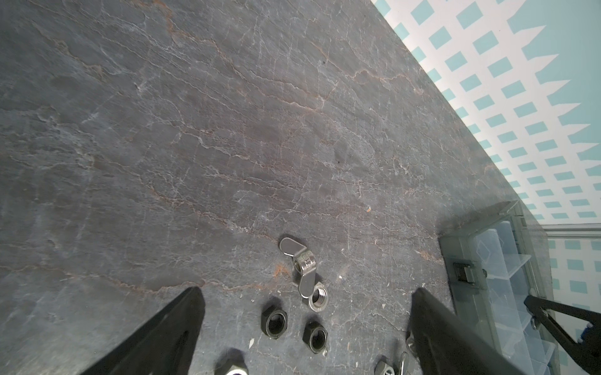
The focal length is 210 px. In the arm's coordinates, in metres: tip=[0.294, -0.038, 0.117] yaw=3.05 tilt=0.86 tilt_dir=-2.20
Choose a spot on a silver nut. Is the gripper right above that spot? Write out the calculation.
Silver nut: at (318, 296)
Where the gripper would land: (238, 270)
Offset right in the image ~ 0.084 m
Offset up in the image ~ -0.030 m
Image right, in the arm's axes = (cos(yaw), sin(yaw)) = (cos(3.05), sin(3.05)) = (-0.996, 0.091)
Image up, in the arm's axes = (-sin(yaw), cos(yaw)) = (-0.091, -0.996)
Move = offset right * image right + offset up * image up = 0.084 * (-0.996, 0.091) + (-0.030) * (-0.091, -0.996) = (-0.081, 0.038) m
Goal = tip + move = (0.294, -0.038) + (-0.081, 0.038) = (0.213, 0.000) m
Distance to move = sqrt((-0.081)**2 + 0.038**2) = 0.089 m
Lined up (within 0.02 m)? 0.089 >= 0.02, so no
